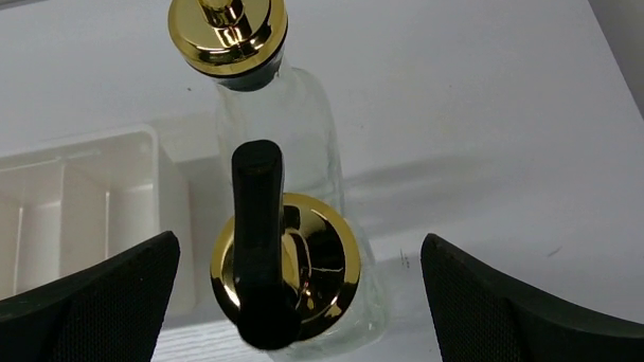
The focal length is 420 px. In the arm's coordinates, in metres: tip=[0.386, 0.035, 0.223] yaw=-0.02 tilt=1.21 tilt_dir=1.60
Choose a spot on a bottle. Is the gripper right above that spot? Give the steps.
Bottle: pixel (282, 271)
Going straight down, the gripper lands at: (298, 243)
Error right in the picture ≈ 0.011 m, after correcting for the viewing angle (in raw pixels, the point is left of the landing spot)
Error up in the picture ≈ -0.022 m
Picture right, in the arm's axes = (cos(yaw), sin(yaw)) = (cos(-0.02), sin(-0.02)) = (1.000, -0.020)
Picture up, in the arm's axes = (-sin(yaw), cos(yaw)) = (0.020, 1.000)
Move = error right * picture right + error up * picture up = 0.011 * (1.000, -0.020) + (-0.022) * (0.020, 1.000) = (0.011, -0.022) m
New position = tip + move = (0.386, 0.035) + (0.011, -0.022) = (0.397, 0.013) m
Length of the move = sqrt(0.011^2 + (-0.022)^2) = 0.025 m
Lined up (within 0.02 m)? 0.025 >= 0.02, so no
